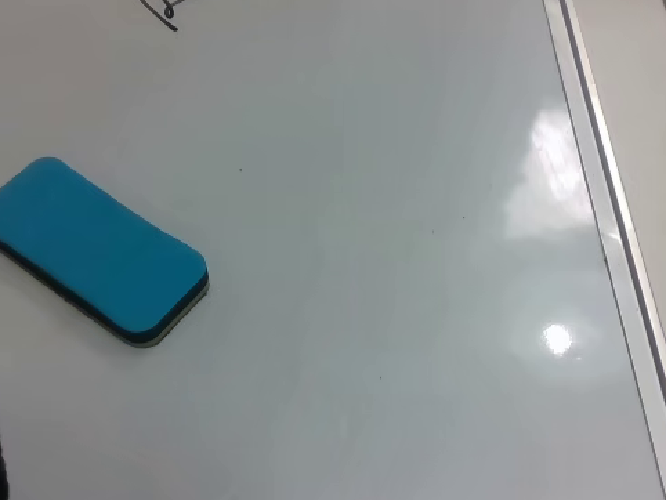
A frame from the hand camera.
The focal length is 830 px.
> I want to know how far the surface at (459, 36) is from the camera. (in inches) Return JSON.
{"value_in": 20.5}
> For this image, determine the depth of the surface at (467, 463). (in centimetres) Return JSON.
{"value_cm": 37.2}
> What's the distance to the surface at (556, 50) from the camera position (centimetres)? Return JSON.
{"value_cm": 52.2}
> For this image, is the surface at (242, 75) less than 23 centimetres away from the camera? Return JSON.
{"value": false}
